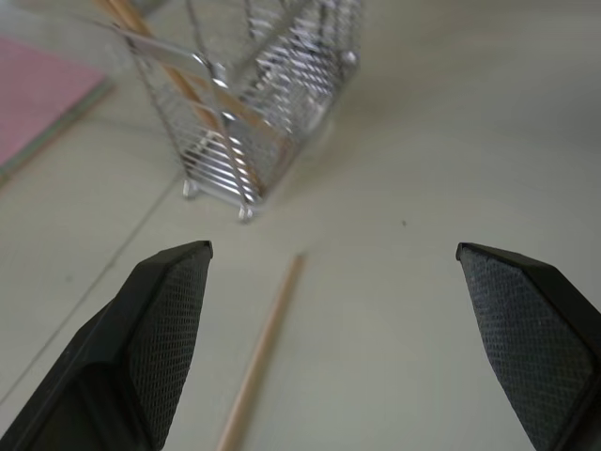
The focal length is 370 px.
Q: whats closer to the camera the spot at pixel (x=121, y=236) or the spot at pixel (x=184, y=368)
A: The spot at pixel (x=184, y=368), it seems.
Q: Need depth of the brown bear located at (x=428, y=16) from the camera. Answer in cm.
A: I can't spot any brown bear.
